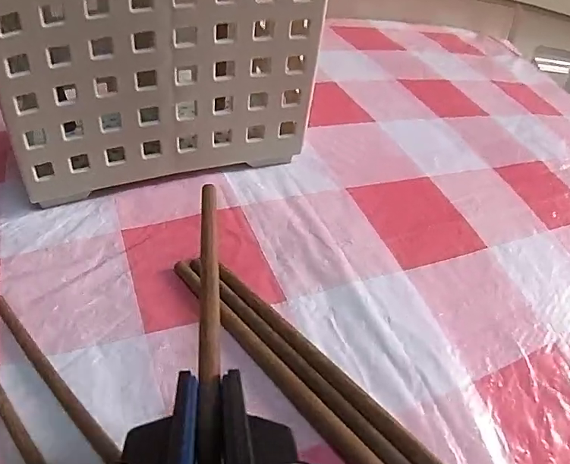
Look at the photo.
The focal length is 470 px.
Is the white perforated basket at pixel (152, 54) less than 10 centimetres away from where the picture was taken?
No

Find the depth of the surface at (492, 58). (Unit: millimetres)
Approximately 448 millimetres

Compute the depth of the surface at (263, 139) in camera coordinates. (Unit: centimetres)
Approximately 22.9 centimetres

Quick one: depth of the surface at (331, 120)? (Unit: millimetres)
Approximately 289 millimetres

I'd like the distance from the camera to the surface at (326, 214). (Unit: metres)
Approximately 0.222 metres

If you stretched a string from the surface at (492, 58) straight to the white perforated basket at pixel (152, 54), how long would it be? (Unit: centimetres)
Approximately 40.9 centimetres

